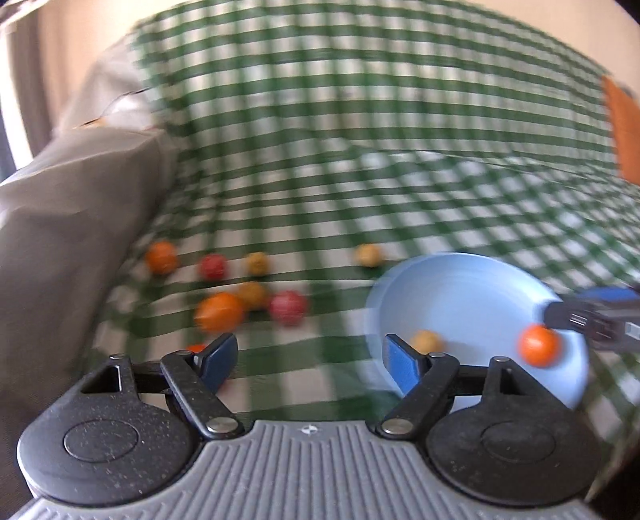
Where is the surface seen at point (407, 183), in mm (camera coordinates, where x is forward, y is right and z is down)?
(469, 161, -139)

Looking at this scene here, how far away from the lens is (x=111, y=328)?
21.9 cm

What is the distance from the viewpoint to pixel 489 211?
15.52 inches

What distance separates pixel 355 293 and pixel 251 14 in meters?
0.563

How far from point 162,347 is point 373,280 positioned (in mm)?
212

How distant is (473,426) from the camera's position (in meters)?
0.054

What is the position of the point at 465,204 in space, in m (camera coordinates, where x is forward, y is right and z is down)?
(0.410, 0.238, -0.096)

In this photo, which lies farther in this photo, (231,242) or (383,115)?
(383,115)

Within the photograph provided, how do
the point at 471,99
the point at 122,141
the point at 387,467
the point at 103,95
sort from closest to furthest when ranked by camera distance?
1. the point at 387,467
2. the point at 122,141
3. the point at 103,95
4. the point at 471,99

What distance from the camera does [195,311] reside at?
26.3 cm

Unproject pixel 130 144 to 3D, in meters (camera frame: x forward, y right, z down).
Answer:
(0.314, -0.238, -0.160)

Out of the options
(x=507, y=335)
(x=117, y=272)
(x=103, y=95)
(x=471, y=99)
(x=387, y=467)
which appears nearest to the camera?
(x=387, y=467)

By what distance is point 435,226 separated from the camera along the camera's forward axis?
370mm

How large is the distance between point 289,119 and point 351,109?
0.122 meters

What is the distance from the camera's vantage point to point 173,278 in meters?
0.308

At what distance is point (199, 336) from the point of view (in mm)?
240

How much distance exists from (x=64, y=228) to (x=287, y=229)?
260 millimetres

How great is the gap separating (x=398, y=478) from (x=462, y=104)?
704mm

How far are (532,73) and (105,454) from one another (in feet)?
3.099

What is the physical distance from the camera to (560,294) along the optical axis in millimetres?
248

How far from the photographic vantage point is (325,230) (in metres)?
0.370

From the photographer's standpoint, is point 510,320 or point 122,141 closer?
point 510,320

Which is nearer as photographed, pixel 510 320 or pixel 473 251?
pixel 510 320
